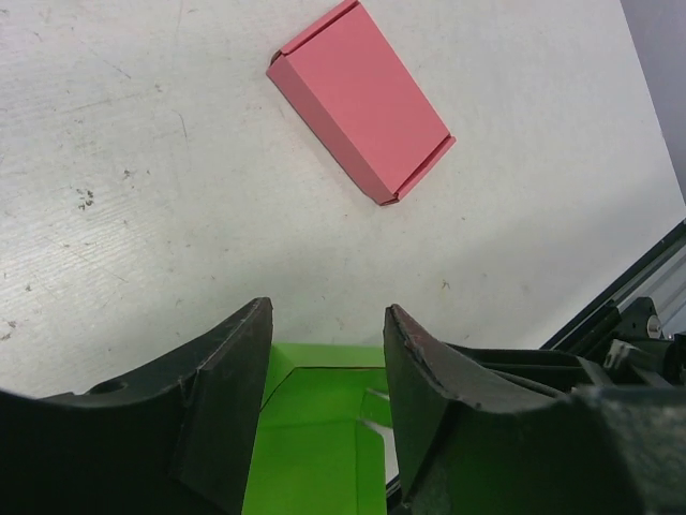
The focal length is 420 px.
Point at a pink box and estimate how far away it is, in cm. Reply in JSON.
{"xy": [341, 75], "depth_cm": 28.9}
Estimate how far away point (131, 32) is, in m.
0.252
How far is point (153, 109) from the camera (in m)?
0.256
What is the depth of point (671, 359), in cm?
36.1
